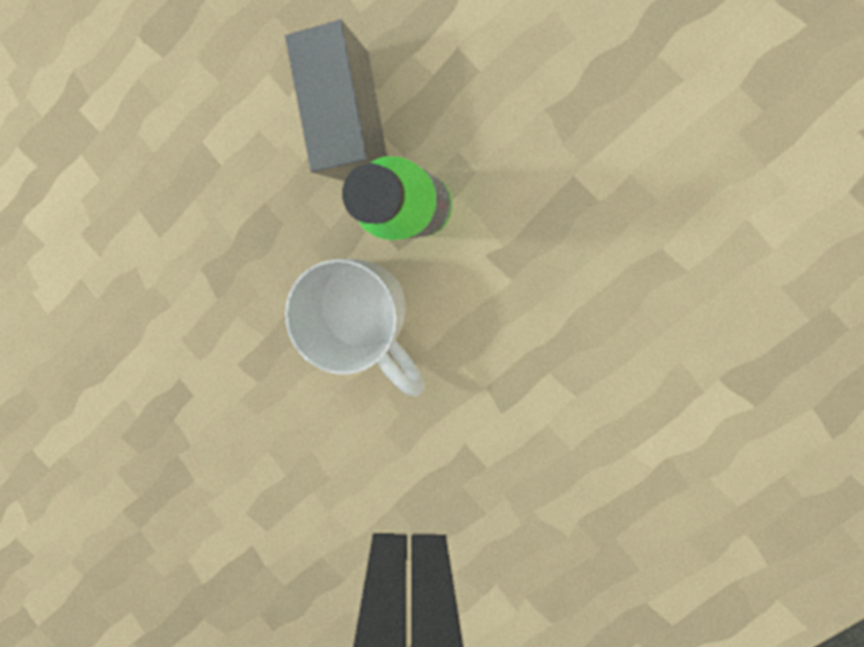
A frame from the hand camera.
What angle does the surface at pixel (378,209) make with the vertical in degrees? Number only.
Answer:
90
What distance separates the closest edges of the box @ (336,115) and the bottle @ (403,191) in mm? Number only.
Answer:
13
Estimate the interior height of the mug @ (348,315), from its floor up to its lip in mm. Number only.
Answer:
58
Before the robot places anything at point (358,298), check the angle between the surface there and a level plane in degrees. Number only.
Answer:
0
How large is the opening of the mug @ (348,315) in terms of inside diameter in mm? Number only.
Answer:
77
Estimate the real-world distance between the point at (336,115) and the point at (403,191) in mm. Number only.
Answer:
111
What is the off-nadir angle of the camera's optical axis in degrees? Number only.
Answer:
13
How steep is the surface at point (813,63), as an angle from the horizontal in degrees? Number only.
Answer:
0
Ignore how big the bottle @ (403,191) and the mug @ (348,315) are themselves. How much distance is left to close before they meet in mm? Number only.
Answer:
27
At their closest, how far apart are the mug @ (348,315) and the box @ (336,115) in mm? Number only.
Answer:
60
